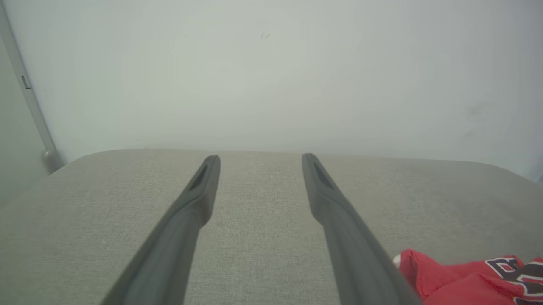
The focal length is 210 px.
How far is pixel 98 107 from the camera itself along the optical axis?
603mm

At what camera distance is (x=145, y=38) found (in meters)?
0.530

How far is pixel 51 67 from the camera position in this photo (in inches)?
21.44

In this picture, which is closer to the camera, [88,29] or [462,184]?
[462,184]

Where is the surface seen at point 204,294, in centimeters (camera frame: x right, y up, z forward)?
(-6.5, -14.6, 19.6)

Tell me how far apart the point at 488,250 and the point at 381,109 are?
0.466m

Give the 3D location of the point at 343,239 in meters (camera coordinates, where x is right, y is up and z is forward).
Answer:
(0.022, -0.030, 0.064)

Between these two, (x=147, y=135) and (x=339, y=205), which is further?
(x=147, y=135)

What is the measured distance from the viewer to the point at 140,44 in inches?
21.07

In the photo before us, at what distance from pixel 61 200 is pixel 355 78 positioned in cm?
69.6

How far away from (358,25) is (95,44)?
695mm

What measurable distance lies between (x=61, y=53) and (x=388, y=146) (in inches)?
40.00

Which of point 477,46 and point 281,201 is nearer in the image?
point 281,201

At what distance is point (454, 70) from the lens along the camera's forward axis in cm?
61.5

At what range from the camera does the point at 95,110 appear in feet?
1.993

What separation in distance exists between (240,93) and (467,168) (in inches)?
24.20

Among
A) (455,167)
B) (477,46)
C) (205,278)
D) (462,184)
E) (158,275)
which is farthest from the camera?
(477,46)

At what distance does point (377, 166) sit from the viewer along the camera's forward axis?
457mm

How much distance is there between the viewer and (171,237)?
2.48 inches

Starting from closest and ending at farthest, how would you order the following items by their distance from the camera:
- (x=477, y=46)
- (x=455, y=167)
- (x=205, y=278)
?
(x=205, y=278)
(x=455, y=167)
(x=477, y=46)

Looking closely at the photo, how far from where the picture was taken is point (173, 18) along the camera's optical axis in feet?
1.689

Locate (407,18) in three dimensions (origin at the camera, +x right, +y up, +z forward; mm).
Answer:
(365, 339, 548)

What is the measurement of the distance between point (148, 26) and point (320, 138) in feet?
1.879
